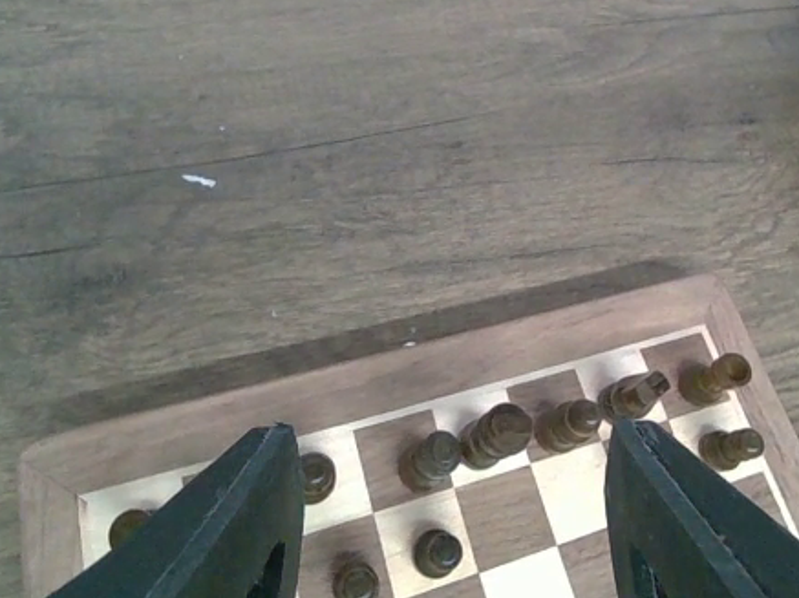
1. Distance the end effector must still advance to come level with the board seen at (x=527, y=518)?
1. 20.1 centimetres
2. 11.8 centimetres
2
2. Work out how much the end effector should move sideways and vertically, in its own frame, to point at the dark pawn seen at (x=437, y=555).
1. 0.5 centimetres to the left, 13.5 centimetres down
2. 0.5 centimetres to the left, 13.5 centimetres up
1
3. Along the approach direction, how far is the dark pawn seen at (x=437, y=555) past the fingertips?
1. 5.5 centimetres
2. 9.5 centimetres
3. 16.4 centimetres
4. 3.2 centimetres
2
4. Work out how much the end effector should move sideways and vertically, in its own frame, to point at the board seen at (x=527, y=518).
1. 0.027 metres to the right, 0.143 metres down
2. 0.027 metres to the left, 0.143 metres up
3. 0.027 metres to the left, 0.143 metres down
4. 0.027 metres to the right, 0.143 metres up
1
